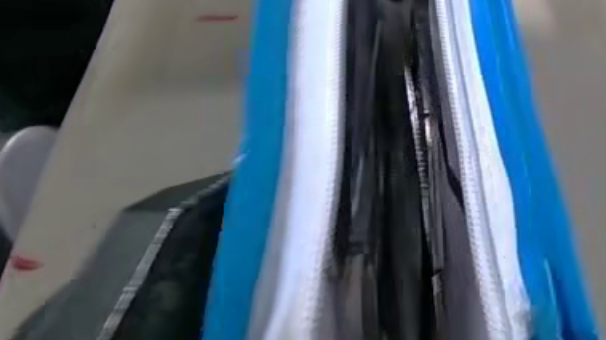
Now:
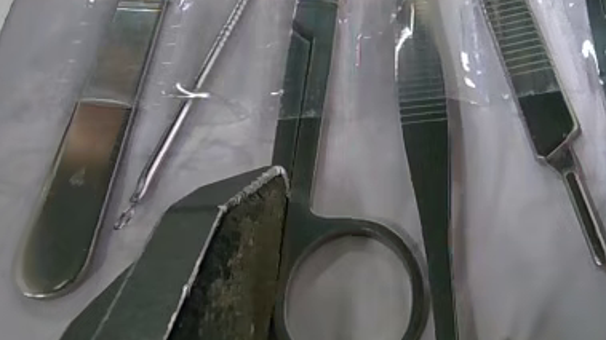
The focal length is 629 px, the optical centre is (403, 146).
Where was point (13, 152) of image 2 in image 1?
hidden
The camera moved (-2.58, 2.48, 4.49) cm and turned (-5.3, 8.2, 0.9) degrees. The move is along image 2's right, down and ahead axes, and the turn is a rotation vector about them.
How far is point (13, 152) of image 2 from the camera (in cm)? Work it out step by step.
Match in image 1: hidden, so can't triangulate
Estimated depth: about 10.3 cm
